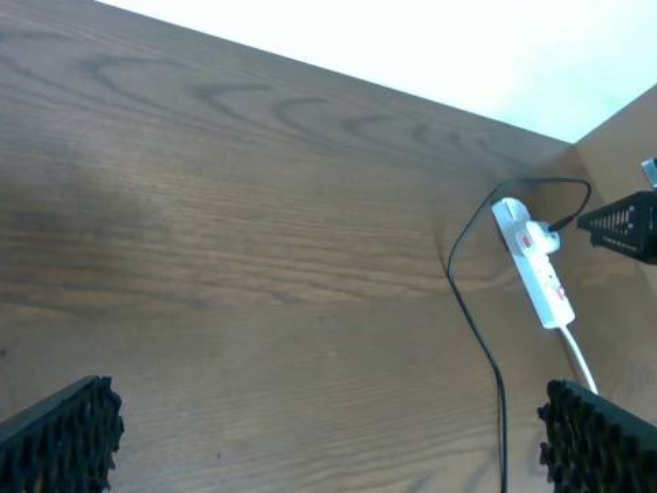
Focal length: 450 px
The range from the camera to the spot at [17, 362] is 30 cm.
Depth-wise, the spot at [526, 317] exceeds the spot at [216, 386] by 26 cm.
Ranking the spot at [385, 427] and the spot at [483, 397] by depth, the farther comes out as the spot at [483, 397].
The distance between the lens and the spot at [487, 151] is 79 cm.
